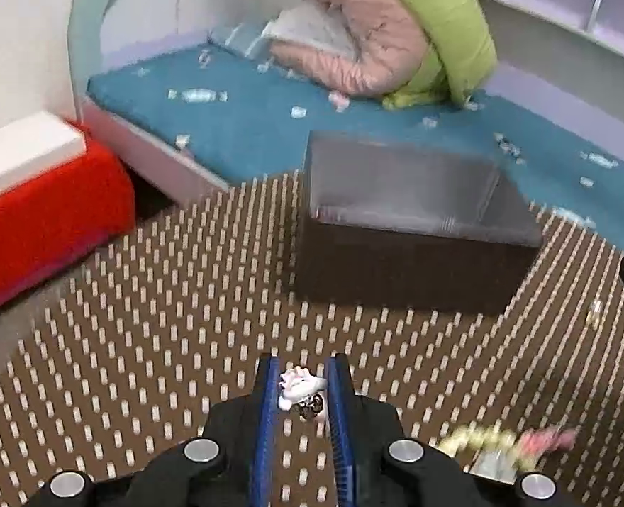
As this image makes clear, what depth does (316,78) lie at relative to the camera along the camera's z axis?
4.208 feet

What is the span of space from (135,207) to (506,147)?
1.11m

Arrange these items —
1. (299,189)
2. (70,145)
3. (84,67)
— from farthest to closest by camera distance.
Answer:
(84,67), (70,145), (299,189)

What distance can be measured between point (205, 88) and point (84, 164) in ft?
1.38

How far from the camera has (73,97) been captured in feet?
3.88

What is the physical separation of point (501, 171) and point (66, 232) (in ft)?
3.60

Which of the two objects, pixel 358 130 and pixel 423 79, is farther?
pixel 423 79

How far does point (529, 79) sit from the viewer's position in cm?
141.4

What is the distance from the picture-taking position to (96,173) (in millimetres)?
1034

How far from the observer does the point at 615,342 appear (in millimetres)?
267

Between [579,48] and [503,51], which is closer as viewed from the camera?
[579,48]

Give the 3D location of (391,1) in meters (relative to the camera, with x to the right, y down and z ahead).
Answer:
(0.232, -0.727, 1.094)

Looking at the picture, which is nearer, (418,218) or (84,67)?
(418,218)

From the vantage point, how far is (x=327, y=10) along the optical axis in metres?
1.23

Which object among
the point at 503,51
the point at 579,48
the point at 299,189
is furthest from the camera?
the point at 503,51

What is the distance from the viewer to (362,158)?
296mm

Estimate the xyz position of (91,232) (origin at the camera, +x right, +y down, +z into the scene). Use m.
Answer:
(-0.622, -0.059, 1.117)

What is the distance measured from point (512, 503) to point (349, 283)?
7.60 inches

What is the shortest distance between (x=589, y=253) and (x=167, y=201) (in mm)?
1282

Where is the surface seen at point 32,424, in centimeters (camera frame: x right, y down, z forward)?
(-14.1, 8.6, 17.5)

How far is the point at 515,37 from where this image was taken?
1.37 metres

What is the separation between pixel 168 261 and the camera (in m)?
0.28

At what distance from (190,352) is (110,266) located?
0.292ft
